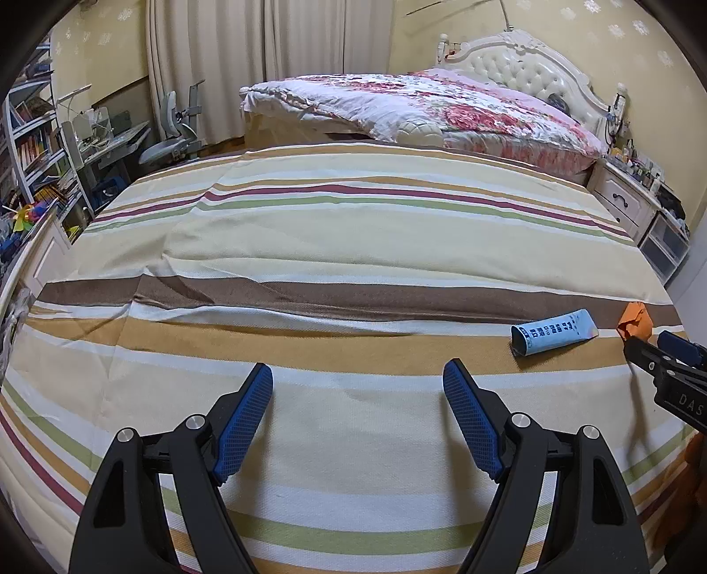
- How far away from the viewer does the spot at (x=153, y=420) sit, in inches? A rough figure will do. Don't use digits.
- Four inches.
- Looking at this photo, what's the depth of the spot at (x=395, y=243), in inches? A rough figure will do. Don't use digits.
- Seven inches.
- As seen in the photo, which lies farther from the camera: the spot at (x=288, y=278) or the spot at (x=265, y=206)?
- The spot at (x=265, y=206).
